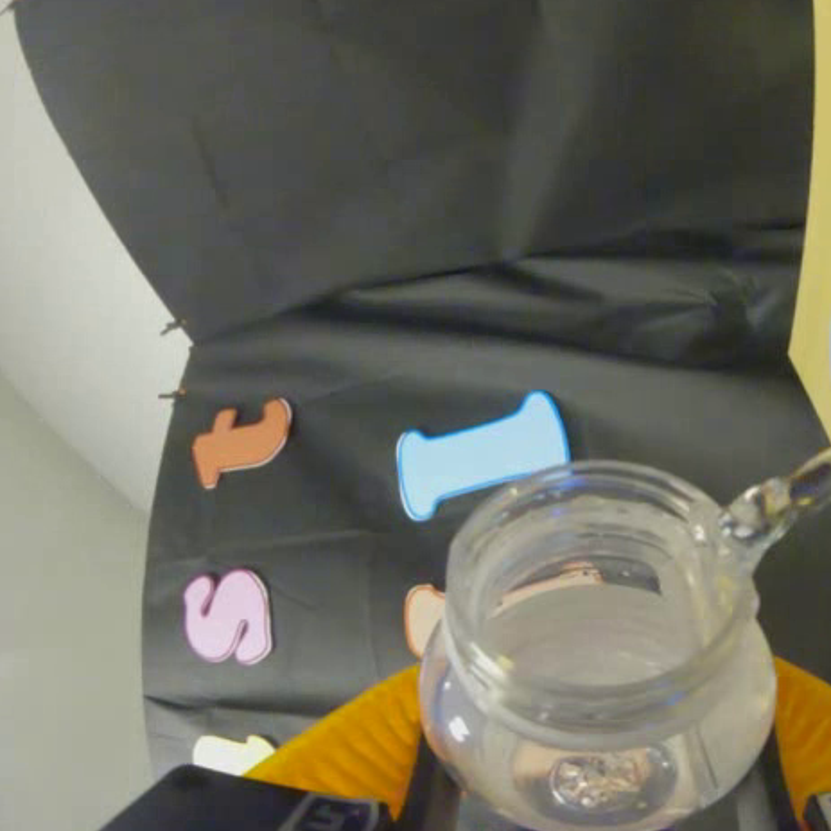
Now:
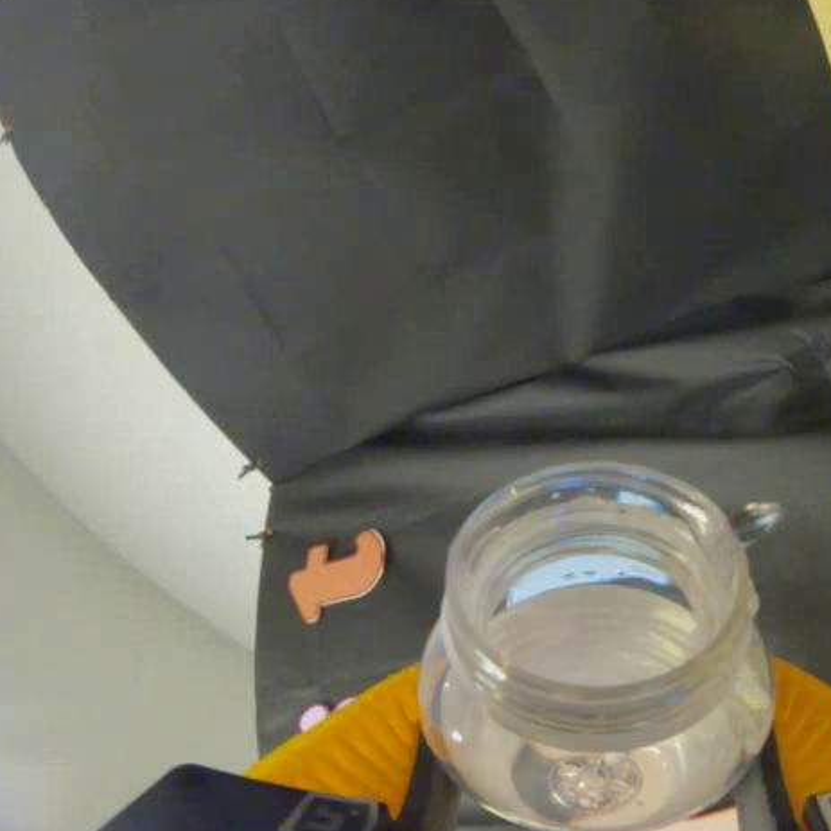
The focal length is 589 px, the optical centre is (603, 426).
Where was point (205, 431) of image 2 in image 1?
[136, 286]
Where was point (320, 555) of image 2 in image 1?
[227, 420]
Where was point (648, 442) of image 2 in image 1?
[561, 350]
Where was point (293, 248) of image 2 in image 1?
[256, 120]
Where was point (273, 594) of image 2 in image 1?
[176, 457]
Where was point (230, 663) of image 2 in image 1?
[125, 529]
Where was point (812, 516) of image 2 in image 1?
[705, 451]
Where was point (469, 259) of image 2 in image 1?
[425, 150]
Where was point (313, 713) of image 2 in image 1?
[198, 586]
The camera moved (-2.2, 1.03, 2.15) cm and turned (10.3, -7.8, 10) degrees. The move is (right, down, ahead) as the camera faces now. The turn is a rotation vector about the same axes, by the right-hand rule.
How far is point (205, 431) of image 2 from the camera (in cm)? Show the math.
Match in image 1: (136, 286)
Lens distortion: too large to triangulate
Estimated depth ≈ 154.5 cm
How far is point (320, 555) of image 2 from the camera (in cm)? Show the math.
Match in image 1: (227, 420)
Lens distortion: too large to triangulate
Estimated depth ≈ 126.8 cm
